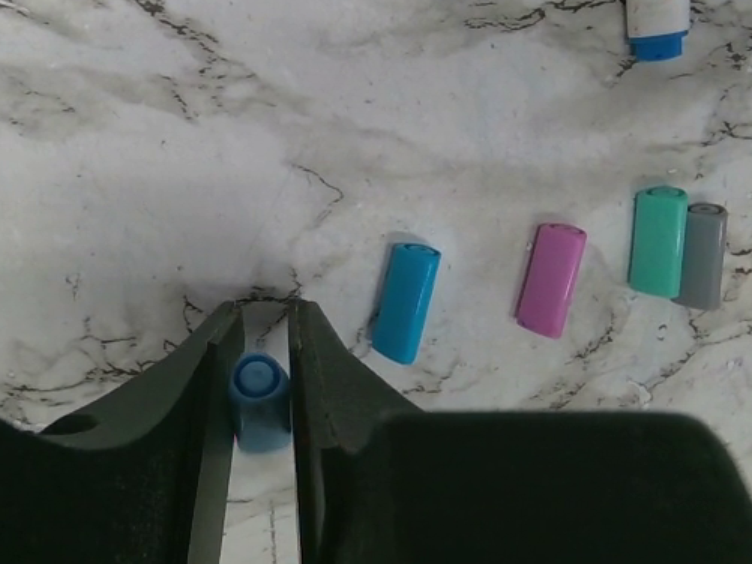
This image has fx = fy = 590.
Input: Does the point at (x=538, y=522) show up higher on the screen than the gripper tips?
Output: no
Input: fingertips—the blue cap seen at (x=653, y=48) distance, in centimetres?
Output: 11.8
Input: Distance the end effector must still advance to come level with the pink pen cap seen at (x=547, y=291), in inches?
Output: 0.5
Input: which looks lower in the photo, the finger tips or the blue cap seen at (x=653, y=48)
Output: the finger tips
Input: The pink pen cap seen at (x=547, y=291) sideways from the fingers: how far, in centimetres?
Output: right by 7.8
